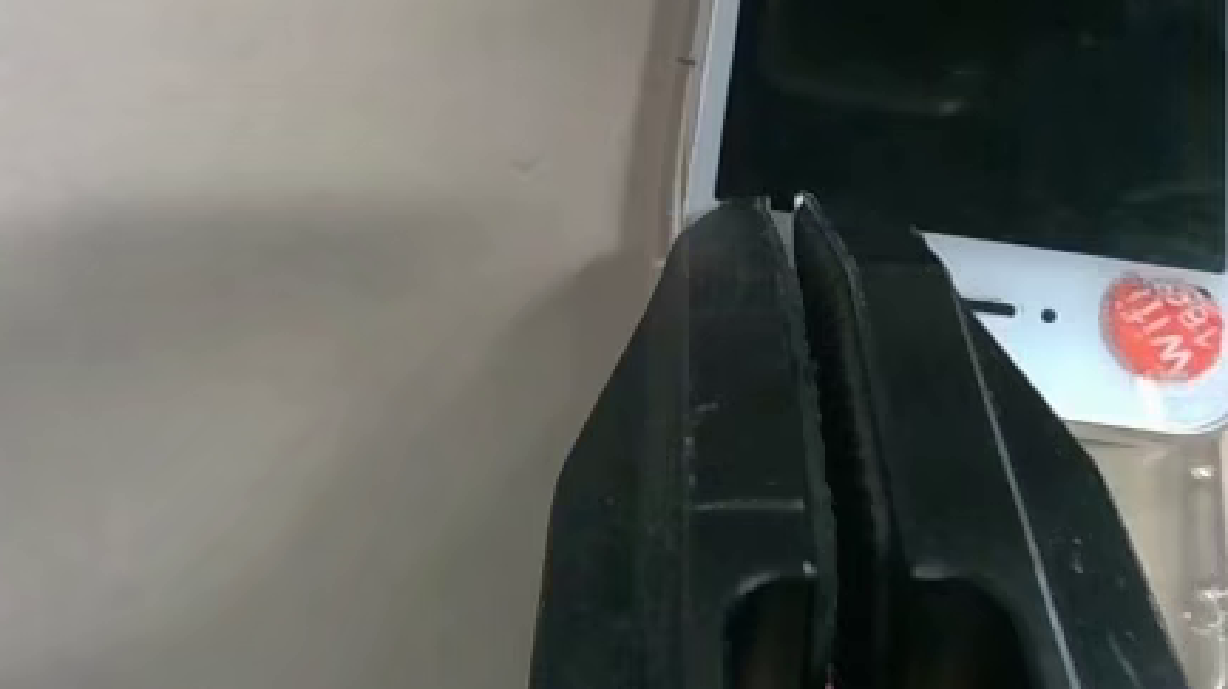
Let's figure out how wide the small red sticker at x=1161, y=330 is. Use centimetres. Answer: about 1 centimetre
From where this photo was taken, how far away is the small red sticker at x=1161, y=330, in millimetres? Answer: about 101 millimetres
